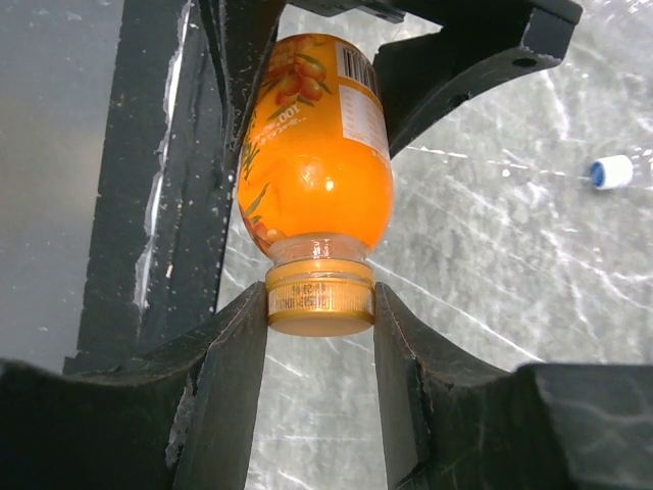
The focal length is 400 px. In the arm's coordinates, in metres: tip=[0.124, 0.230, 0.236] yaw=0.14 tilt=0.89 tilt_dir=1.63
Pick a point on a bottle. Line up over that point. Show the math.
Bottle: pixel (316, 174)
Going straight down, the gripper lands at: (319, 292)
Offset right in the image ~ -0.001 m
Offset up in the image ~ 0.043 m
Image right, in the arm's axes = (cos(yaw), sin(yaw)) = (cos(0.14), sin(0.14)) = (0.990, 0.140)
Image up, in the arm's axes = (-sin(yaw), cos(yaw)) = (-0.140, 0.990)
Move = offset right * image right + offset up * image up = -0.001 * (0.990, 0.140) + 0.043 * (-0.140, 0.990) = (-0.007, 0.042) m
Goal = tip + move = (0.124, 0.230) + (-0.007, 0.042) = (0.117, 0.272) m
Distance to move = sqrt((-0.007)**2 + 0.042**2) = 0.043 m
Lined up already (within 0.02 m)? 0.043 >= 0.02, so no
